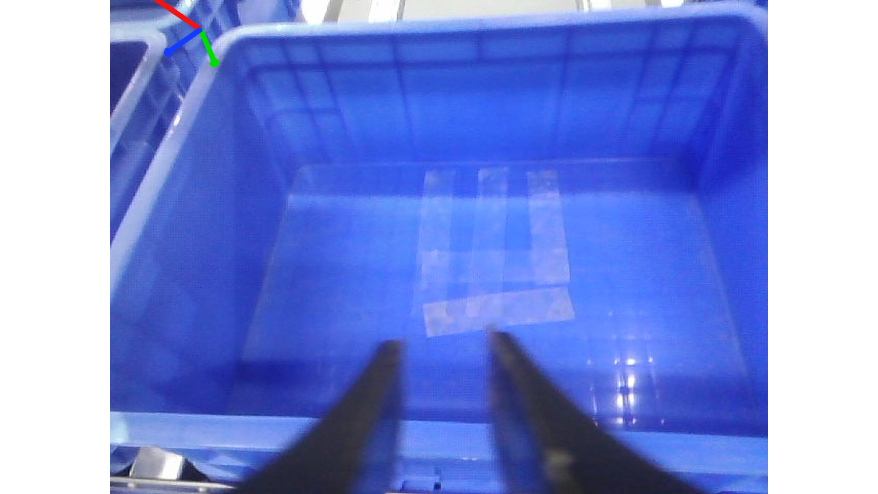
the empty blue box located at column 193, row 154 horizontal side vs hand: left
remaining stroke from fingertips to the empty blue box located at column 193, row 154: 25.4 cm
